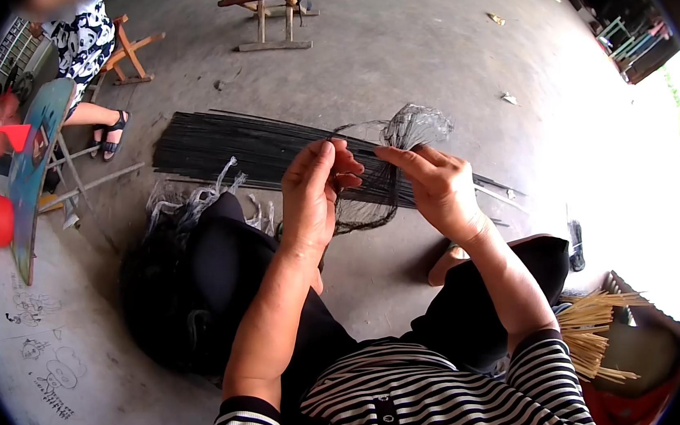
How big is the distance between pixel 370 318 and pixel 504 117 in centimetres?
92.2

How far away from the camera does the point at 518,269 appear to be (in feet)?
0.82

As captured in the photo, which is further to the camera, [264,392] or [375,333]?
[375,333]

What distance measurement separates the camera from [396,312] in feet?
2.35

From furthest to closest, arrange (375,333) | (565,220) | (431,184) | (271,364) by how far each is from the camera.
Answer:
(565,220) → (375,333) → (271,364) → (431,184)

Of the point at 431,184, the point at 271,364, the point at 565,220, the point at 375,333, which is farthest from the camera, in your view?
the point at 565,220

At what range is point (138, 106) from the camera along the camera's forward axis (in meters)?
0.79

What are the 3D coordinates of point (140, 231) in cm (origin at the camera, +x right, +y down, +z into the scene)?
(-75.1, 7.2, 72.6)

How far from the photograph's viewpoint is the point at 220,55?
32.47 inches

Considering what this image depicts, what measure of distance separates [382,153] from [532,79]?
1263 millimetres

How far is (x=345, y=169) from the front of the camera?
0.28 metres

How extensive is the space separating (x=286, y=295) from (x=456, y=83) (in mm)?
981

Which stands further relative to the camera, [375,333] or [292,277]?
[375,333]

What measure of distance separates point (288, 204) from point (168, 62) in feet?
3.85

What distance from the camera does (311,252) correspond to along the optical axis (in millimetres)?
275

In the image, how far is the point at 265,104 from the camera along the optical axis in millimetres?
788

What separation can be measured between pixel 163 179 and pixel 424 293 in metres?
0.97

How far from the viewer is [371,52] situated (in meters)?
0.83

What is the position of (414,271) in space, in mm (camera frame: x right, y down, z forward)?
(229, 180, 733)

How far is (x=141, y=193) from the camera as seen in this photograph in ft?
2.44

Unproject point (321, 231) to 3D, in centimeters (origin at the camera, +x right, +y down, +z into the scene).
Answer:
(-2.0, 2.1, 27.5)

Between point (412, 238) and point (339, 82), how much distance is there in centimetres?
58.3

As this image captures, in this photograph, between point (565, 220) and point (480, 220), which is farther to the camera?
point (565, 220)
